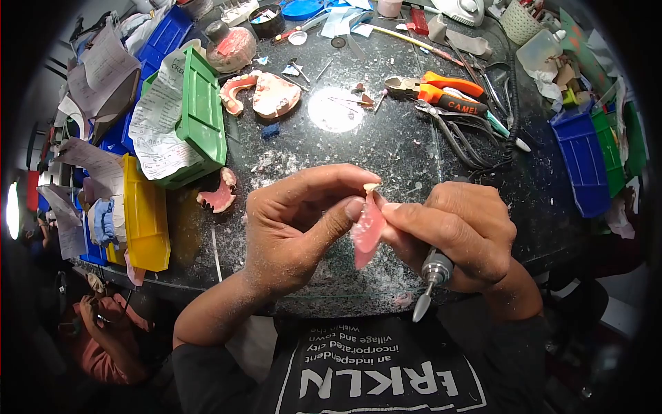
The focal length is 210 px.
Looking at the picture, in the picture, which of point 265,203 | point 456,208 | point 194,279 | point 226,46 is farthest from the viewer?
point 194,279

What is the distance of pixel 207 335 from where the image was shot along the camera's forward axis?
19.4 cm

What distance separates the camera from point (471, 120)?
0.227 m

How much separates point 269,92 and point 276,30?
0.130 metres

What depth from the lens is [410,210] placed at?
11.0 cm

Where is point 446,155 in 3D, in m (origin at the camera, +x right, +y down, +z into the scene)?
(0.150, -0.076, 0.238)

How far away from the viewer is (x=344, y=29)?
0.204m

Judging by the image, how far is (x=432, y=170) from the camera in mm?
240

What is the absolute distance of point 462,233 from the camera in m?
0.088

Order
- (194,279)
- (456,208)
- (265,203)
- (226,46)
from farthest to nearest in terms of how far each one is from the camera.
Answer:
1. (194,279)
2. (226,46)
3. (265,203)
4. (456,208)

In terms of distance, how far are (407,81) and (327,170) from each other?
0.639 feet

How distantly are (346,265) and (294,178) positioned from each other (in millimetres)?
154

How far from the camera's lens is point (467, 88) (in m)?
0.211

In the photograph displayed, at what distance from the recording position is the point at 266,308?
0.260m

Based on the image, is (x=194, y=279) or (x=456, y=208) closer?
(x=456, y=208)

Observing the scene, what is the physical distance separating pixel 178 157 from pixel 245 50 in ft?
0.566

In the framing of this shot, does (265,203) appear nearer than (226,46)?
Yes

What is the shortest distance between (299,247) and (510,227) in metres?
0.132

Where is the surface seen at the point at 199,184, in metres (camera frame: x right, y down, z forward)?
(-0.184, -0.042, 0.253)

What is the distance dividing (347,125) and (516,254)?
0.603m

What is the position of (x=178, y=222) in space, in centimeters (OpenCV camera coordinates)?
(-22.9, 1.3, 25.9)

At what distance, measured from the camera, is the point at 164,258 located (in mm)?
247

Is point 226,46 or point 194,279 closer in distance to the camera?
point 226,46
